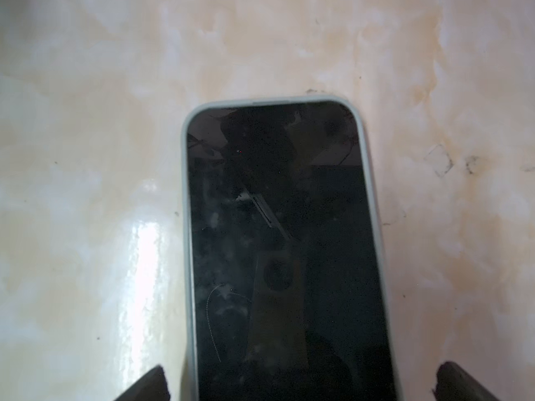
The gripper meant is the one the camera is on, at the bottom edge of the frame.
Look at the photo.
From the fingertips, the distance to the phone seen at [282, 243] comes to 0.046 metres.
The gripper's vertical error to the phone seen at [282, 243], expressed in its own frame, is 0.034 metres up.
